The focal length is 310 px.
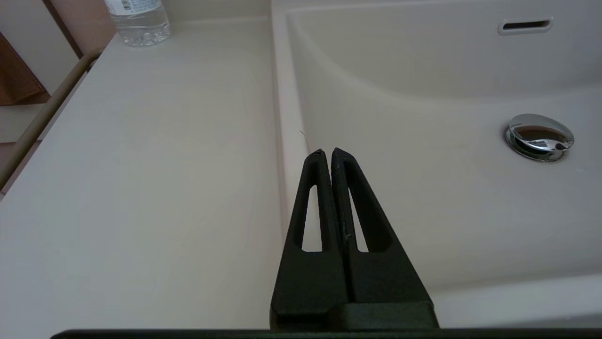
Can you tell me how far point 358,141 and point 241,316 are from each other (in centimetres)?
23.1

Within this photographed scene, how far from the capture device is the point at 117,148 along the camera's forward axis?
28.1 cm

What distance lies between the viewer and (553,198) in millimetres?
317

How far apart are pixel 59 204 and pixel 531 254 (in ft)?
1.338

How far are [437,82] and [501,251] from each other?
0.740ft

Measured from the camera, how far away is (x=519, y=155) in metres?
0.361

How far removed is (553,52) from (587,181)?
171 millimetres

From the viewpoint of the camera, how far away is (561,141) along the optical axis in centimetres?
35.1

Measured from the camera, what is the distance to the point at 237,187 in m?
0.247

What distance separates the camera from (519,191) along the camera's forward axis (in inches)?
12.78

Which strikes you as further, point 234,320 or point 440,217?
point 440,217

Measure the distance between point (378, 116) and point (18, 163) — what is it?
1.308ft

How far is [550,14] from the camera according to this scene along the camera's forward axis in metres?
0.356

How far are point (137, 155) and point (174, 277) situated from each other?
0.427ft

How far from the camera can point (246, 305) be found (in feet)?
0.614

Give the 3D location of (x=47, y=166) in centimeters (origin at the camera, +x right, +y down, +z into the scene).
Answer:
(-22.6, -0.8, 26.9)

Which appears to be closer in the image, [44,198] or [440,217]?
[44,198]

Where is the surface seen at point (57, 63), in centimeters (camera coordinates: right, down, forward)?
(-39.4, -18.0, 48.8)

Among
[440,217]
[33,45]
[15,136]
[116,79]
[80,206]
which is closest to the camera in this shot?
[80,206]

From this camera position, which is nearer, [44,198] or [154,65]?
[44,198]

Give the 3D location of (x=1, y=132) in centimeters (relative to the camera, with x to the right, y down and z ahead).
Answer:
(-56.1, -8.1, 56.7)

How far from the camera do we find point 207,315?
184 mm

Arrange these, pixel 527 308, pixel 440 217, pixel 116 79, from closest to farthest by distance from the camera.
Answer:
pixel 527 308 → pixel 440 217 → pixel 116 79
